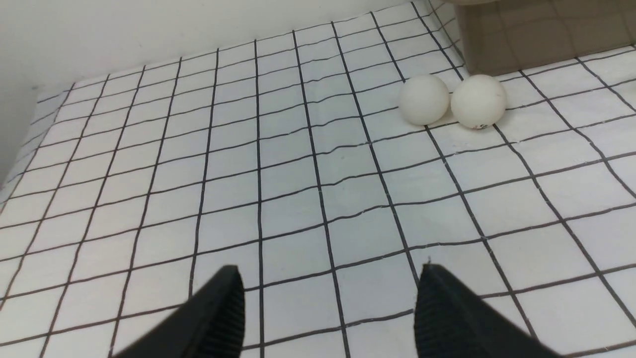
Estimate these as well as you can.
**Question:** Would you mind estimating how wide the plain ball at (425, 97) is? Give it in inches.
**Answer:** 1.5in

